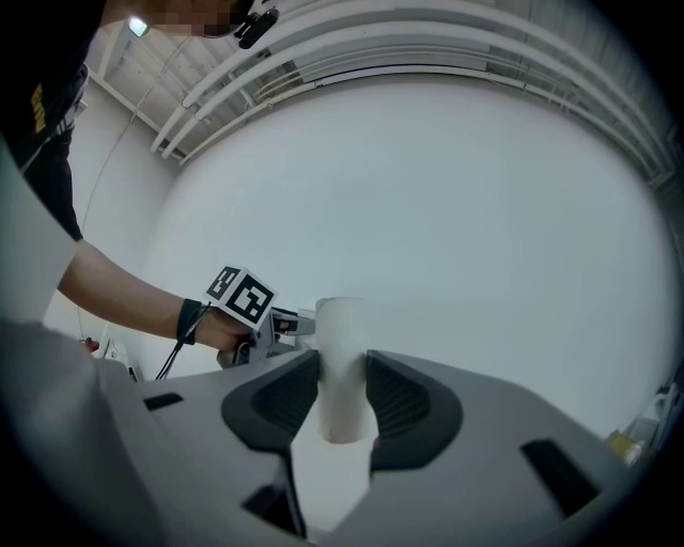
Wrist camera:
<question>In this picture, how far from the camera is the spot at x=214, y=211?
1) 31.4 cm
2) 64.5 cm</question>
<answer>2</answer>
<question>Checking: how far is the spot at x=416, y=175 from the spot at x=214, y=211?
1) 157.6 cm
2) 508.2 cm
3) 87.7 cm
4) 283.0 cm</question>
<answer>3</answer>
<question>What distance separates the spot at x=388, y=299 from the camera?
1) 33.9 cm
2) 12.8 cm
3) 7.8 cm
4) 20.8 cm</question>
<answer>1</answer>
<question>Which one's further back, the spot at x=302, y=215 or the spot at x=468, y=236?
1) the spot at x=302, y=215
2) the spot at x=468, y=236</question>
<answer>1</answer>
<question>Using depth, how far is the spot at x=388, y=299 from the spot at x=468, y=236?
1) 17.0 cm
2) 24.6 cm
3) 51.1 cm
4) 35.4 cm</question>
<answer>2</answer>
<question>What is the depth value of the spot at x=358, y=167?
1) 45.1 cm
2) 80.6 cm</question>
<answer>1</answer>
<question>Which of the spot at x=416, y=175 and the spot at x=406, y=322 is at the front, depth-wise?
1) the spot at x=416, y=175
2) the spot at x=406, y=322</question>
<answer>2</answer>
